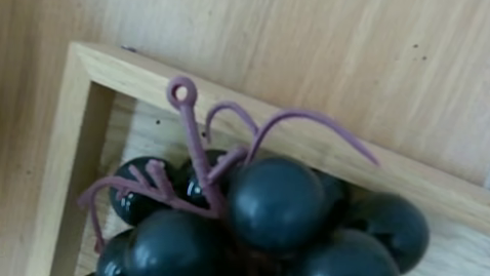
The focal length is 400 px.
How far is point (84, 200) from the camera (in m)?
0.125
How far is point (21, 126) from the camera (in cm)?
14.1
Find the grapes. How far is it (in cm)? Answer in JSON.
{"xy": [274, 205], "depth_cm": 7.3}
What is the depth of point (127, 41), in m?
0.126
